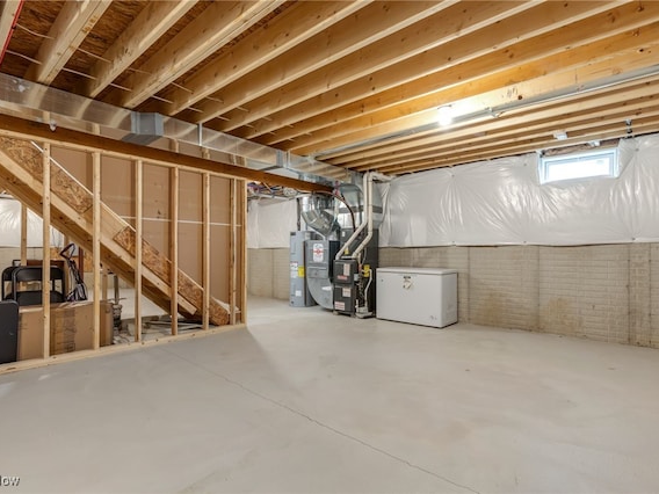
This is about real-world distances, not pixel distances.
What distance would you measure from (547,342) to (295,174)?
3.75 meters

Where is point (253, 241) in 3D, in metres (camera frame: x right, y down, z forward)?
(-1.85, -0.13, 8.70)

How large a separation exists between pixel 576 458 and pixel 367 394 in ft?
4.11

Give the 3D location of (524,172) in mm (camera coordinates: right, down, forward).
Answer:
(2574, -986, 4745)

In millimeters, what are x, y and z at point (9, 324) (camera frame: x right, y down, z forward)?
(-2898, 699, 3217)

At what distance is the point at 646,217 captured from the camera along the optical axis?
3979 mm

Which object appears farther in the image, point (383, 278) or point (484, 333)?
point (383, 278)

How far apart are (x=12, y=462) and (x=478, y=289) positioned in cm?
509

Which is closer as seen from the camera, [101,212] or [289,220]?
[101,212]

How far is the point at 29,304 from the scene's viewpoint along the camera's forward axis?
4.22 meters

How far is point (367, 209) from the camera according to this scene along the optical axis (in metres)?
5.79

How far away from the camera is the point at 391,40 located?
252cm

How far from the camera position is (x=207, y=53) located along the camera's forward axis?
97.4 inches

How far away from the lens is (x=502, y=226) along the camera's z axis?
16.2 ft

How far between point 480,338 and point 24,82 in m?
5.14

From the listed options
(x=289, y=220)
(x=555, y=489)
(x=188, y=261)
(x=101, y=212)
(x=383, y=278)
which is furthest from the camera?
(x=289, y=220)

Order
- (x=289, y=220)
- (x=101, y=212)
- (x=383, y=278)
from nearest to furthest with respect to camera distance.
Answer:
(x=101, y=212)
(x=383, y=278)
(x=289, y=220)

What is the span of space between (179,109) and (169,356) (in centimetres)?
242

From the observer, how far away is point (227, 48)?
9.05 feet

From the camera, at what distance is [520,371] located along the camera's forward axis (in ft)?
10.3

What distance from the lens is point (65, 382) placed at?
9.43ft

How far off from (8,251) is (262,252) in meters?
6.09

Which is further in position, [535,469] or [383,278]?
[383,278]
